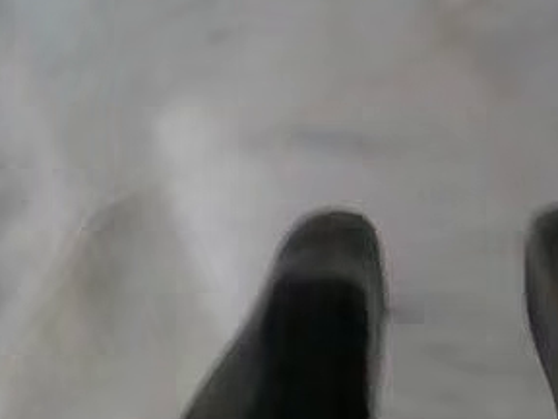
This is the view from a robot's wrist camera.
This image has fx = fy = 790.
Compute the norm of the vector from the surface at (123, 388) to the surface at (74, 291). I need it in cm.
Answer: 11.6 centimeters
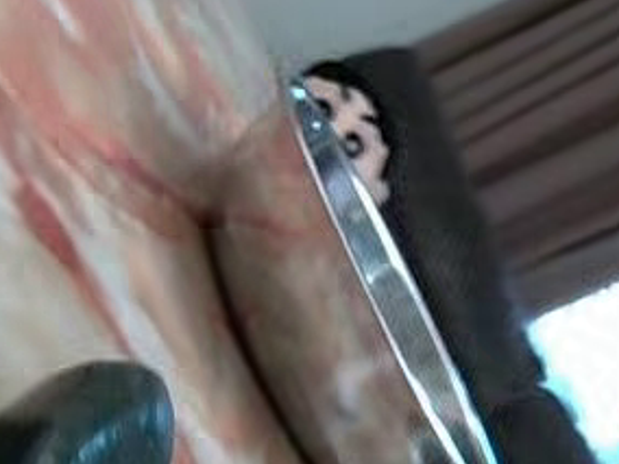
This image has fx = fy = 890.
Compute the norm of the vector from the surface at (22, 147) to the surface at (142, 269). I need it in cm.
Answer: 5.2 centimeters
